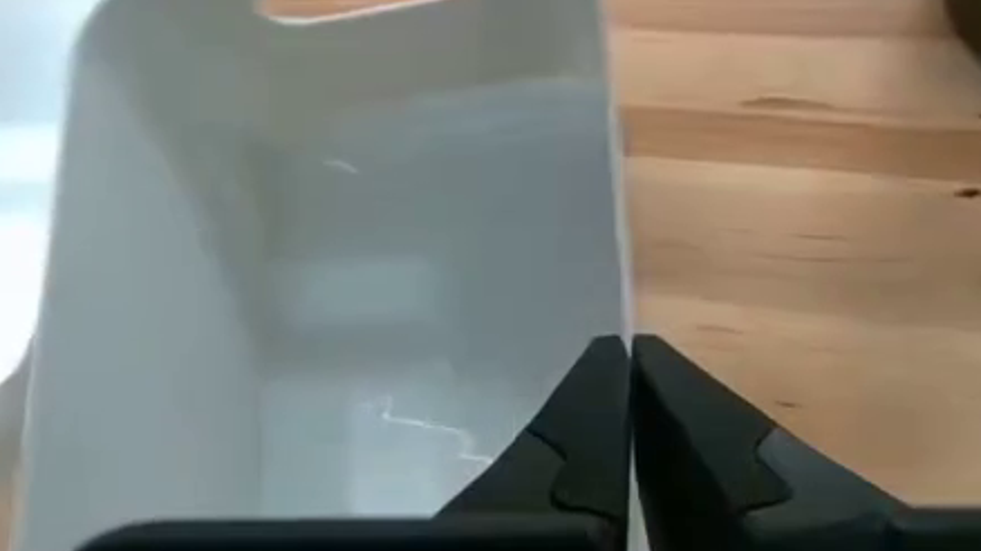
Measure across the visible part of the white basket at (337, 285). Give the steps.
Real size: about 15.5 cm
Edge pixels: (46, 314), (617, 200)
Size in pixels = sqrt((617 - 46)^2 + (314 - 200)^2) = 582 px
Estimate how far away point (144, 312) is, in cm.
19.3
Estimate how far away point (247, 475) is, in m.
0.229
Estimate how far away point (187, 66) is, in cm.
20.9
